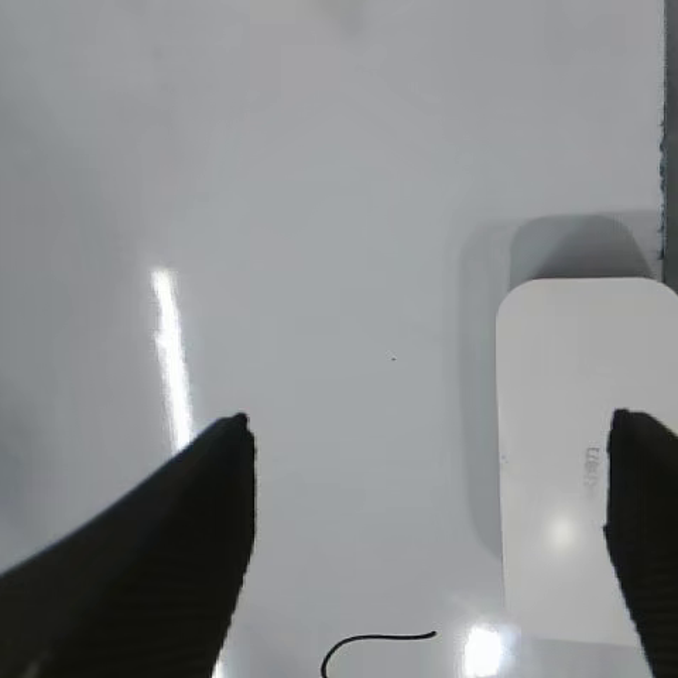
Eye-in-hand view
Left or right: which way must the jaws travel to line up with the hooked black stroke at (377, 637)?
Left.
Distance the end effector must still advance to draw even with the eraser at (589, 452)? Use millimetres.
96 mm.
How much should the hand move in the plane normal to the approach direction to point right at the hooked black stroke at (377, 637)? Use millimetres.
Left 20 mm, then down 178 mm.
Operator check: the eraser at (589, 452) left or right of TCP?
Right.
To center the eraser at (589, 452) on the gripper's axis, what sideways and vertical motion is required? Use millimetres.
Right 57 mm, then down 69 mm.
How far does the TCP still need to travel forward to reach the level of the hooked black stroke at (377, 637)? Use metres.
0.116 m.
